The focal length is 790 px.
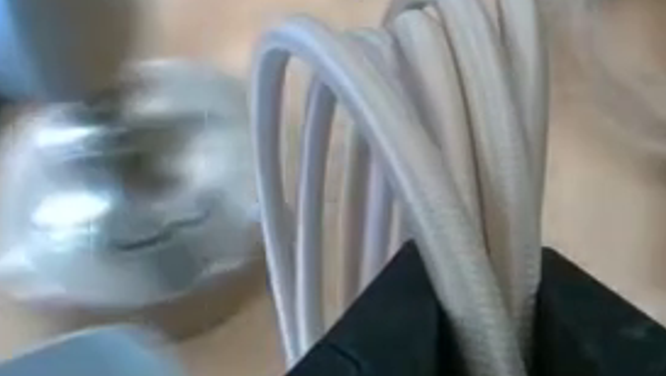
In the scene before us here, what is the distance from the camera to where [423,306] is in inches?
3.33

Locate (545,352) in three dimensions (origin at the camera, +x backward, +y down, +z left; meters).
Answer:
(-0.086, 0.018, -0.023)

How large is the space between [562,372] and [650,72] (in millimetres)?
340

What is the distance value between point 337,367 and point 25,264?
29.7 cm

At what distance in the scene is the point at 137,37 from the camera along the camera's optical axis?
268 mm

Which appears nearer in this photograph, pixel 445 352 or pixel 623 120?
pixel 445 352

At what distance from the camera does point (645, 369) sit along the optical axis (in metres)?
0.069

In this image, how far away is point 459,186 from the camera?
0.093 meters

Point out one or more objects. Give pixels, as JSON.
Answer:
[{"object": "cream coiled cable", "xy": [440, 123]}]

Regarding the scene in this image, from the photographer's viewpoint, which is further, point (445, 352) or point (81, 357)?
point (81, 357)

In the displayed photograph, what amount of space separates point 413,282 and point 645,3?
376 mm

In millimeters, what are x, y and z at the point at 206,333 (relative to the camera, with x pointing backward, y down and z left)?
(-348, 61, 53)

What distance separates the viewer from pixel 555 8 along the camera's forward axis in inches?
16.04

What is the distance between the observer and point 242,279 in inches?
13.31

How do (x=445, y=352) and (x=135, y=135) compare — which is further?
(x=135, y=135)

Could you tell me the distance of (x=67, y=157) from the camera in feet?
1.128

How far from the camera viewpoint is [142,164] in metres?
0.319

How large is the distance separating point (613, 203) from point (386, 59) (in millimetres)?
280
